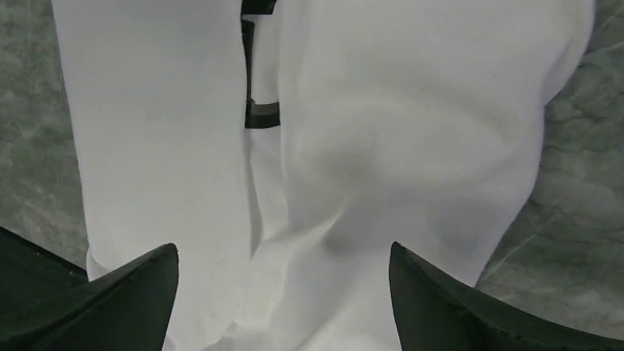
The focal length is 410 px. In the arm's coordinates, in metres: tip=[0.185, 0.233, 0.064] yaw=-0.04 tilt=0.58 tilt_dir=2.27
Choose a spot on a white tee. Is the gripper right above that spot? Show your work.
White tee: at (412, 67)
Going straight down, the gripper lands at: (328, 199)
Offset right in the picture ~ 0.031 m
Offset up in the picture ~ 0.059 m
Picture right, in the arm's axes = (cos(yaw), sin(yaw)) = (cos(-0.04), sin(-0.04)) = (0.999, -0.040)
Picture up, in the arm's axes = (-sin(yaw), cos(yaw)) = (0.040, 0.999)
Move = offset right * picture right + offset up * picture up = 0.031 * (0.999, -0.040) + 0.059 * (0.040, 0.999) = (0.033, 0.058) m
Target = tip + move = (0.185, 0.233) + (0.033, 0.058) = (0.218, 0.291) m
Length of the move = sqrt(0.033**2 + 0.058**2) = 0.067 m
Lined up (within 0.02 m)? 0.067 >= 0.02, so no
